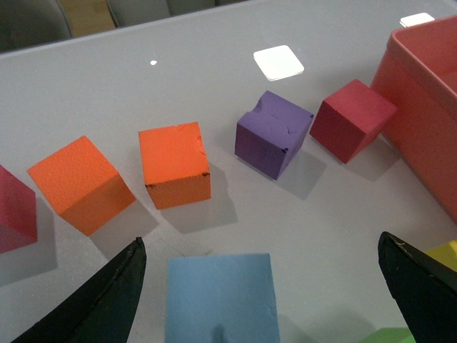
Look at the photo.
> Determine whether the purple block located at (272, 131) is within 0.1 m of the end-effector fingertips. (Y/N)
N
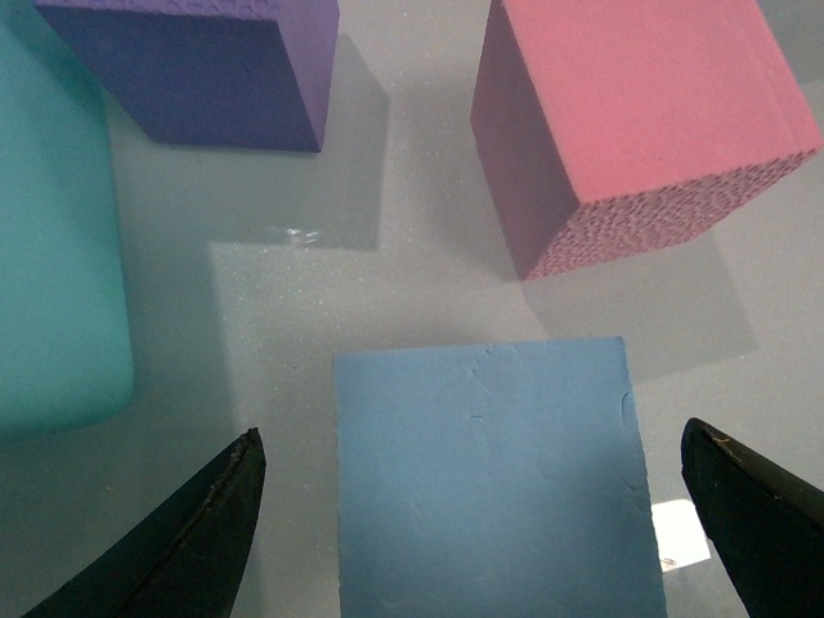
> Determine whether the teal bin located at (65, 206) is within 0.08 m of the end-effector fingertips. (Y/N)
N
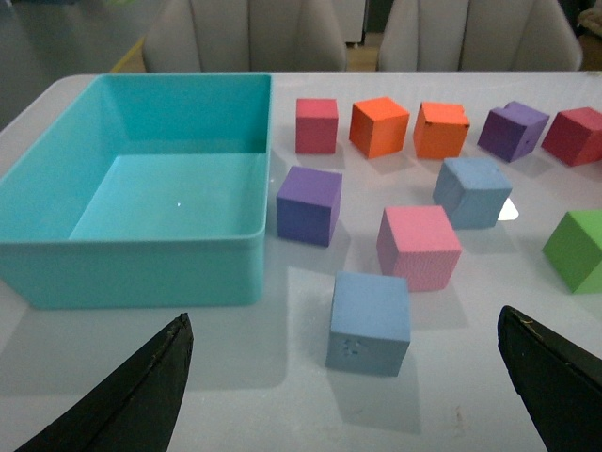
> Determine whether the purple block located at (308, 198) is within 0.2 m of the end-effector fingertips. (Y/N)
N
